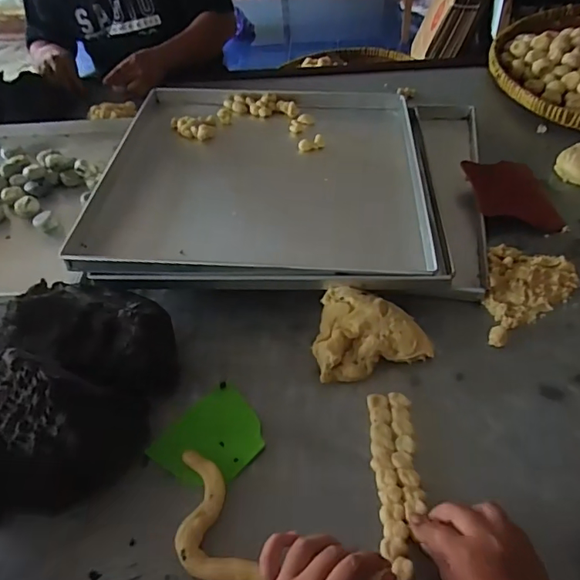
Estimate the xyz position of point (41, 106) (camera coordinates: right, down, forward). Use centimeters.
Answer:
(-55.5, -40.8, 111.1)

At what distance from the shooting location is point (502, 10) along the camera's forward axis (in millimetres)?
2090

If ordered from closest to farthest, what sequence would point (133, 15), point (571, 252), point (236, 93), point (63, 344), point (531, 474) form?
point (531, 474), point (63, 344), point (571, 252), point (236, 93), point (133, 15)

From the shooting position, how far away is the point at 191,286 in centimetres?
74.0

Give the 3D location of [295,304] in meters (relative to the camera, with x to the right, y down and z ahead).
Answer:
(0.007, 0.020, 0.683)

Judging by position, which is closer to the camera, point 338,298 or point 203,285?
point 338,298

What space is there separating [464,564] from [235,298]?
17.06 inches

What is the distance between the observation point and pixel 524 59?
3.501 feet

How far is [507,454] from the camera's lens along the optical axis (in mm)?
530

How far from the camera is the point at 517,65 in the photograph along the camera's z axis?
42.06 inches

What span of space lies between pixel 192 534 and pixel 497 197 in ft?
2.168

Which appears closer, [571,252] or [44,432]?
[44,432]

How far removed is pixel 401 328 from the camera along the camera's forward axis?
2.026 ft

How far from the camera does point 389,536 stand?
474 mm

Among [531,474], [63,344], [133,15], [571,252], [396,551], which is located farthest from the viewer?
[133,15]

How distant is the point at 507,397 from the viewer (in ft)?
1.899

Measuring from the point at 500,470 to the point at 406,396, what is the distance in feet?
0.405

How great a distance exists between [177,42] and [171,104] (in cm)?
27.2

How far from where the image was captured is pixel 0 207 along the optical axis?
2.845ft

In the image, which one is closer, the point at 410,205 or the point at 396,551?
the point at 396,551

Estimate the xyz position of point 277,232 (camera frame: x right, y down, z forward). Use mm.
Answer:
(-19, -86, 741)

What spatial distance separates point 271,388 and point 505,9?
214.9cm

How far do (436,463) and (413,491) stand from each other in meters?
0.049
